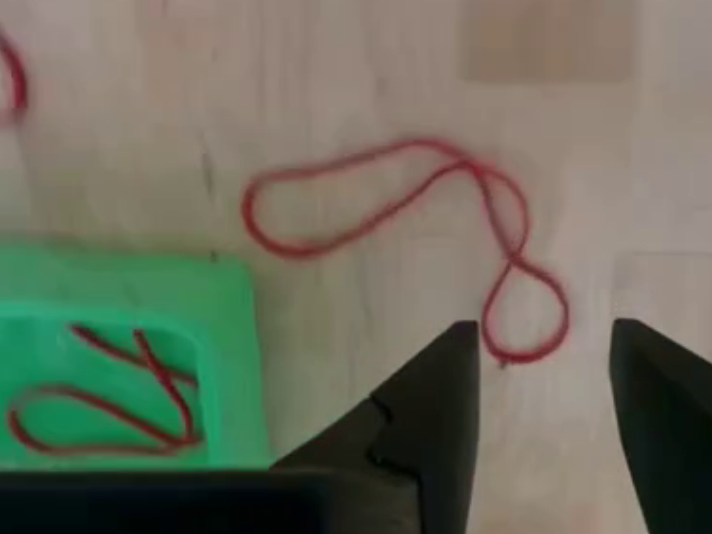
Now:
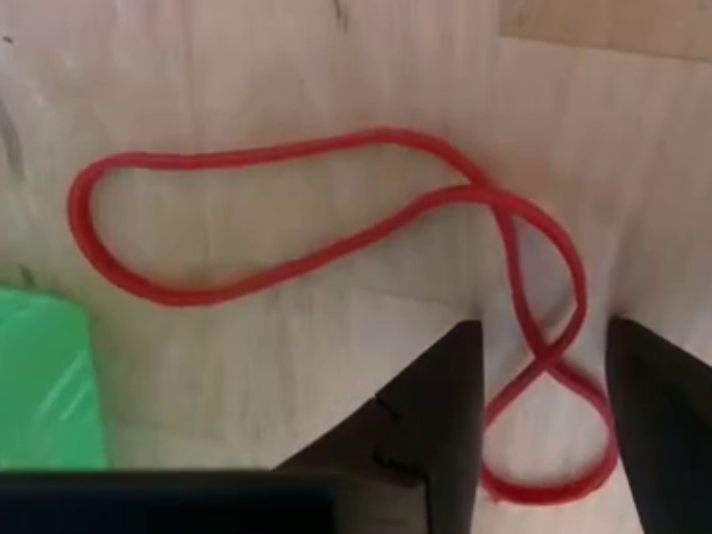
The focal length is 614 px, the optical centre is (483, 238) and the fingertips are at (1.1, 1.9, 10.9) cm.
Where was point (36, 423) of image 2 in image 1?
[224, 354]
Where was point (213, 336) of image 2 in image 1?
[322, 277]
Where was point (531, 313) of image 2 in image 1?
[502, 233]
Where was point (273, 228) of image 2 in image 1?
[355, 204]
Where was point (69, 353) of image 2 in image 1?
[240, 301]
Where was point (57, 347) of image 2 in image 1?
[233, 298]
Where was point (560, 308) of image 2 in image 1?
[517, 227]
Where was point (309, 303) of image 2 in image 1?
[378, 247]
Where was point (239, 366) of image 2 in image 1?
[338, 295]
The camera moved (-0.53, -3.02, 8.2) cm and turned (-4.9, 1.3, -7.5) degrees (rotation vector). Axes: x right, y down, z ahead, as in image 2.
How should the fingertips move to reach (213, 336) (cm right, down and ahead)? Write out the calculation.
In image 1: (322, 277)
Lens distortion: small
With the camera's turn undone = (322, 277) rotated by (4.9, -1.3, 7.5) degrees = (307, 202)
Disparity in y = 202 − 336 = -134 px
Pixels from centre = 202 − 238 = -36 px
Depth = (focal length × move down − pixels from centre × move ahead) ÷ disparity = (614 × (-3.02) − (-36) × 8.2) ÷ (-134) = (-1854.28 − (-295.2)) ÷ (-134) = -1559.08 ÷ (-134) = 11.6 cm
Right of the camera = (x − centre x) × depth ÷ focal length = (213 − 483) × 11.6 ÷ 614 = -5.1 cm
Down from the camera = (y − centre y) × depth ÷ focal length = (336 − 238) × 11.6 ÷ 614 = 1.9 cm
From the fingertips = (right, down, depth) − fingertips = (-5.1, 1.9, 11.6) − (1.1, 1.9, 10.9) = (-6.2, 0.0, 0.7) cm
Is that point where the fingertips would close? no
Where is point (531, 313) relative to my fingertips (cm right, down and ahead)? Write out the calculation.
In image 1: (502, 233)
Lens distortion: small
With the camera's turn undone = (502, 233) rotated by (4.9, -1.3, 7.5) degrees = (492, 182)
Disparity in y = 182 − 313 = -131 px
Pixels from centre = 182 − 238 = -56 px
Depth = (focal length × move down − pixels from centre × move ahead) ÷ disparity = (614 × (-3.02) − (-56) × 8.2) ÷ (-131) = (-1854.28 − (-459.2)) ÷ (-131) = -1395.08 ÷ (-131) = 10.6 cm
Right of the camera = (x − centre x) × depth ÷ focal length = (531 − 483) × 10.6 ÷ 614 = 0.8 cm
Down from the camera = (y − centre y) × depth ÷ focal length = (313 − 238) × 10.6 ÷ 614 = 1.3 cm
From the fingertips = (right, down, depth) − fingertips = (0.8, 1.3, 10.6) − (1.1, 1.9, 10.9) = (-0.3, -0.6, -0.3) cm
Is that point where the fingertips would close? yes
